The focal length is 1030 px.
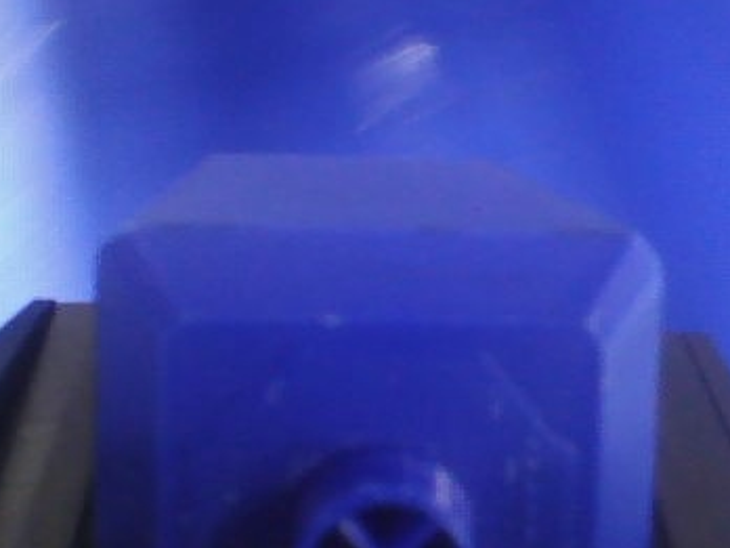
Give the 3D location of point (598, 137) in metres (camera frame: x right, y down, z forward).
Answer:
(0.085, -0.050, 0.379)

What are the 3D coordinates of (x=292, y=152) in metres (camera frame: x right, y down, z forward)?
(-0.027, -0.046, 0.389)

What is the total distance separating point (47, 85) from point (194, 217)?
331mm

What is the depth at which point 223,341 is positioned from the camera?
0.241 feet

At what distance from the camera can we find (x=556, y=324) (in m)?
0.073

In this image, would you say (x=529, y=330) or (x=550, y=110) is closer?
(x=529, y=330)

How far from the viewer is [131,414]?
0.077 meters

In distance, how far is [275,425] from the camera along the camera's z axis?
76mm

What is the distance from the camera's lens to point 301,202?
9.2 centimetres

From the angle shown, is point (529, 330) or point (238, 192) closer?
point (529, 330)

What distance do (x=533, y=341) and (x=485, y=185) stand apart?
0.029m

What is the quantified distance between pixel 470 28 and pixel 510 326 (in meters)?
0.349

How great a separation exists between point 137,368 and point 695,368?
5.6 centimetres

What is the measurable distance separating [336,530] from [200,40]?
35.2cm

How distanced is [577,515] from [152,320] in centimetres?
3.3

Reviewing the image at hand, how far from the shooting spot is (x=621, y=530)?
7.8cm

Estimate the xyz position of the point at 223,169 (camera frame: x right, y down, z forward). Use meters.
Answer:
(-0.014, -0.010, 0.103)

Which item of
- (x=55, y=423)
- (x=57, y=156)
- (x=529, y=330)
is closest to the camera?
(x=529, y=330)

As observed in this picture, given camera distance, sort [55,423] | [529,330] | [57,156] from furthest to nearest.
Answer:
1. [57,156]
2. [55,423]
3. [529,330]

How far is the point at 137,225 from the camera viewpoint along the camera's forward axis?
84mm

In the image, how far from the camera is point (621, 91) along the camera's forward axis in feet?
1.238

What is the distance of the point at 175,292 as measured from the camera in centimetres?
7.6
